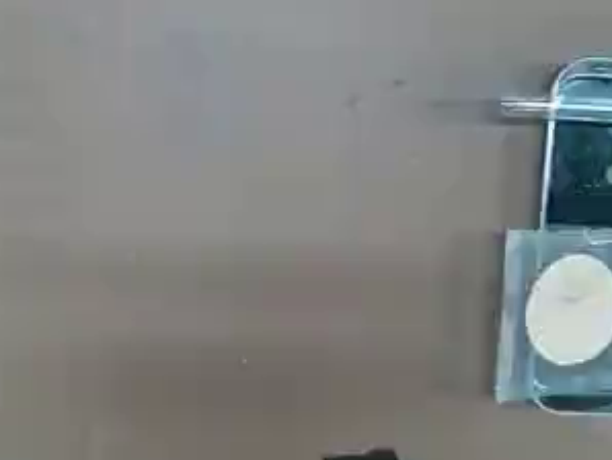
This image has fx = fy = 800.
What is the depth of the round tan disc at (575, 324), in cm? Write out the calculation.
Physical size ~ 8.1 cm
Edge pixels: (575, 255), (575, 364)
Apparent size = 364 - 255 = 109 px
Depth = focal length * physical size / apparent size = 800 * 8.1 / 109 = 59.4 cm
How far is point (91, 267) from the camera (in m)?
0.601
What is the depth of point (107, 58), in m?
0.581
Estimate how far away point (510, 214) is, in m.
0.589
